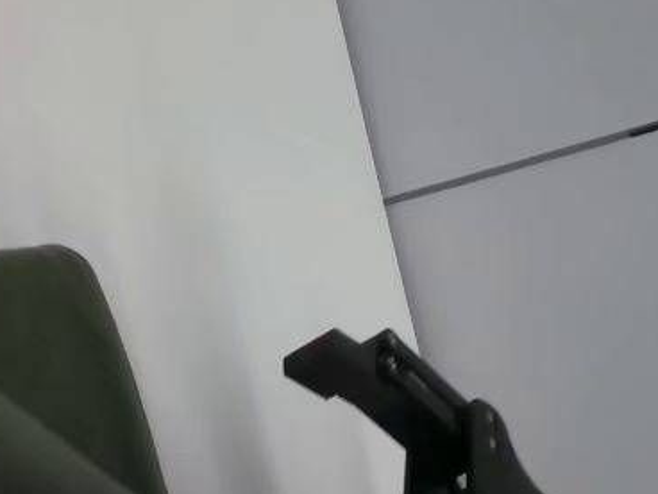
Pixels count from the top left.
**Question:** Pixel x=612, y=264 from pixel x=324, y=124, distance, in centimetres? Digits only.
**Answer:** 20.3

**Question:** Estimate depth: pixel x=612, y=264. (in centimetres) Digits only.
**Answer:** 70.3

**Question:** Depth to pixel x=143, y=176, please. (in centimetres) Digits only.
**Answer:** 41.3

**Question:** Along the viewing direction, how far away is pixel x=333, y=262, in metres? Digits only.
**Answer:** 0.608

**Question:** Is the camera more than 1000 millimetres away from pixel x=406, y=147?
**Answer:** no

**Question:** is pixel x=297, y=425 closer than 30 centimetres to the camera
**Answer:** no

